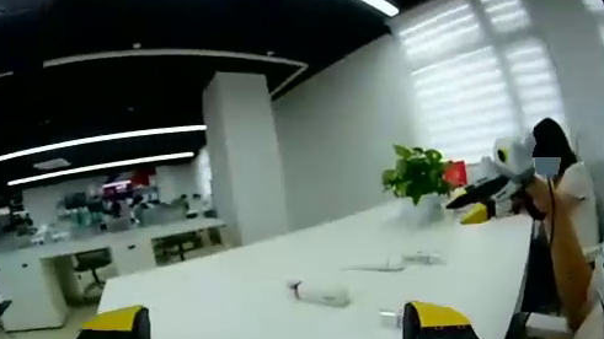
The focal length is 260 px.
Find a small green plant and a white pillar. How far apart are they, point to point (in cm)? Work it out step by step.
Small green plant: at (416, 177), depth: about 105.1 cm
White pillar: at (250, 202), depth: about 292.6 cm
Difference across the image: about 91.3 cm
Depth difference = 292.6 - 105.1 = 187.5 cm
Distance = sqrt(difference across the image^2 + depth difference^2) = sqrt(91.3^2 + 187.5^2) = 208.5 cm
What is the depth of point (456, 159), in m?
2.01
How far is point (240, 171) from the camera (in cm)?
289.9
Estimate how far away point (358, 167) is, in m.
3.01
